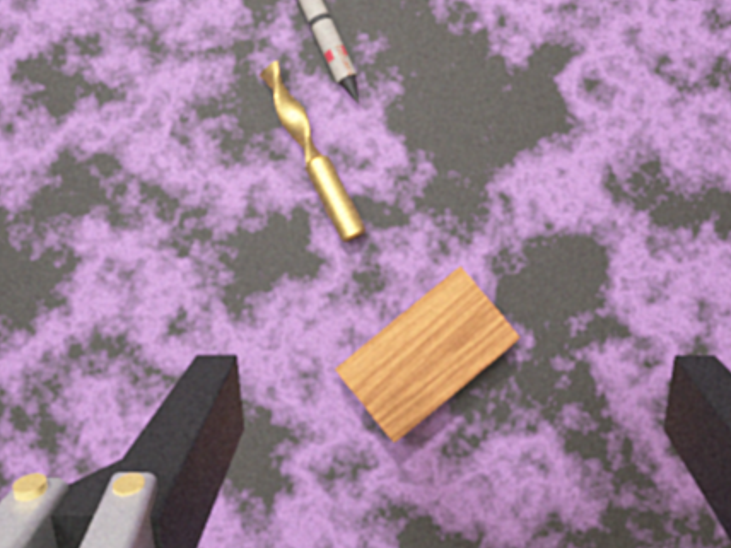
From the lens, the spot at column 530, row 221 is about 31.6 centimeters away.
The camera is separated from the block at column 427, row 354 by 29.2 centimeters.
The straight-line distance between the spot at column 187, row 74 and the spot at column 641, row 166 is 21.9 centimeters.
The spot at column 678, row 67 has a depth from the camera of 31.9 centimeters.
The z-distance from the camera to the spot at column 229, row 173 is 32.1 centimeters.
